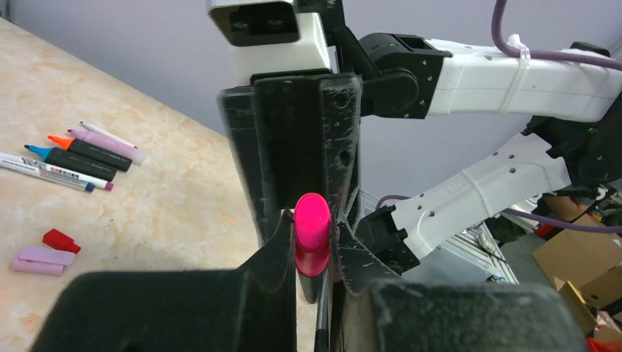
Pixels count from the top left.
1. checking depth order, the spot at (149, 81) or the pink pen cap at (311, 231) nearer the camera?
pink pen cap at (311, 231)
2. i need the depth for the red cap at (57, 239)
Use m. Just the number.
0.323
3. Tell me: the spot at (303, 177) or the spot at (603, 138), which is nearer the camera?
spot at (303, 177)
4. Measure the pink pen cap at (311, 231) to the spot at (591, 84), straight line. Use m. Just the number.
0.317
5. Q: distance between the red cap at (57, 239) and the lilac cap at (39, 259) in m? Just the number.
0.031
